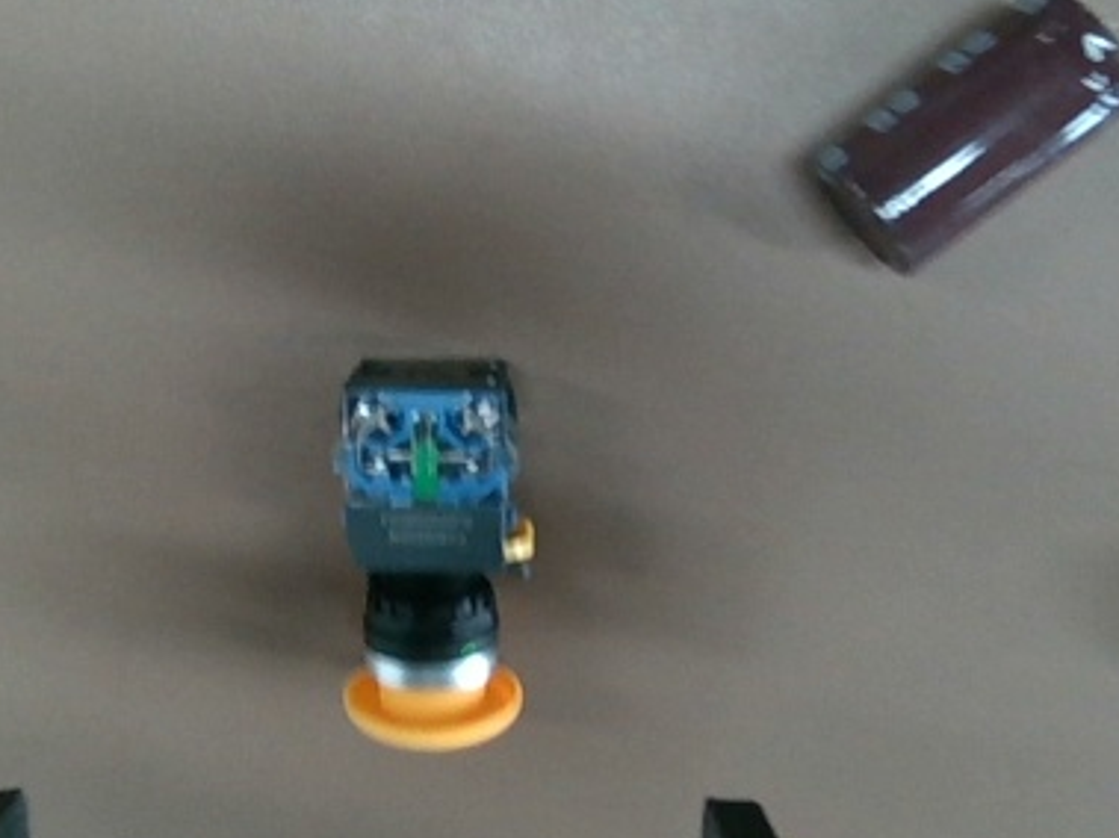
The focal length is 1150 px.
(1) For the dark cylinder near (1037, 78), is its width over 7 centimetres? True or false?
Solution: False.
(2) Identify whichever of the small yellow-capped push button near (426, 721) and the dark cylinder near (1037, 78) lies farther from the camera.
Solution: The small yellow-capped push button.
